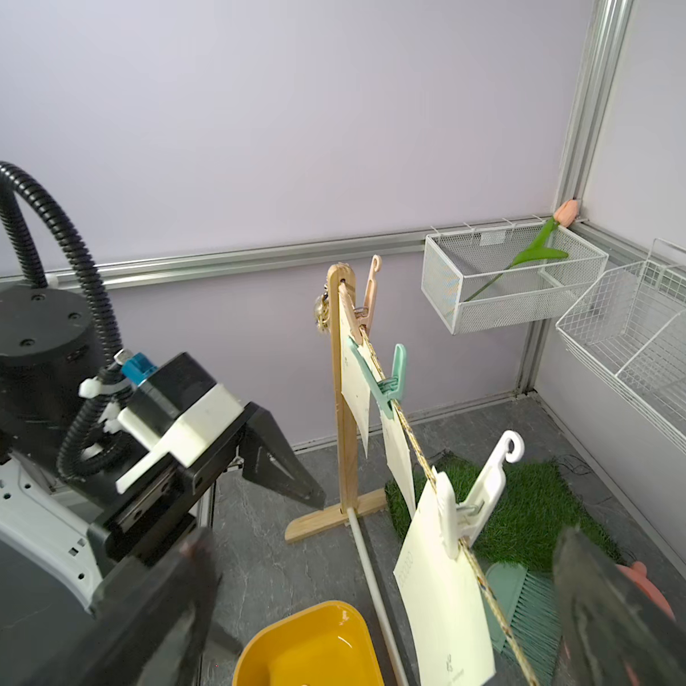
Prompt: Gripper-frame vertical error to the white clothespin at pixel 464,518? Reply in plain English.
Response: Move the gripper 3.3 inches down.

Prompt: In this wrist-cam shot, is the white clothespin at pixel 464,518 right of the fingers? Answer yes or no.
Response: Yes

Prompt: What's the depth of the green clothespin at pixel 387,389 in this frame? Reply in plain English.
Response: It's 11.0 inches away.

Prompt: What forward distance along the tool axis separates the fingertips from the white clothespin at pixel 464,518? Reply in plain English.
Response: The white clothespin at pixel 464,518 is 3.1 inches ahead.

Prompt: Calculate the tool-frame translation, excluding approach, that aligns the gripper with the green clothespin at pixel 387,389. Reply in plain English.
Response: Shift 0.1 inches right and 2.8 inches down.

